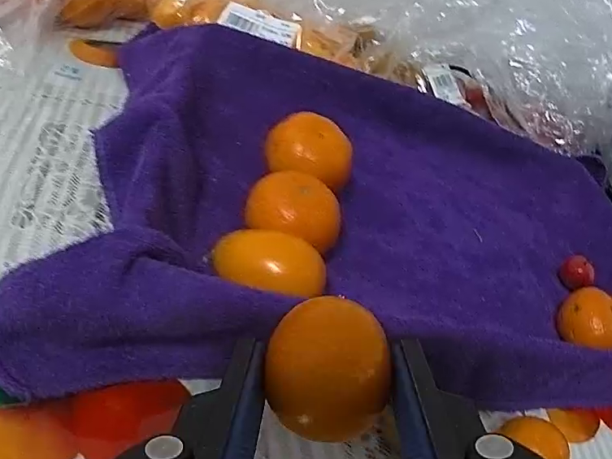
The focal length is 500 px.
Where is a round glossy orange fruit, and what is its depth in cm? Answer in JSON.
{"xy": [327, 352], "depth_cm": 10.8}
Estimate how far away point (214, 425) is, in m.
0.083
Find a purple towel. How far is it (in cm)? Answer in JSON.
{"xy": [463, 217], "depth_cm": 30.3}
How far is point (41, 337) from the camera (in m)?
0.128
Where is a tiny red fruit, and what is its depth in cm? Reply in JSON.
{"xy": [576, 272], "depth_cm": 28.9}
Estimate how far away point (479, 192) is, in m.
0.337
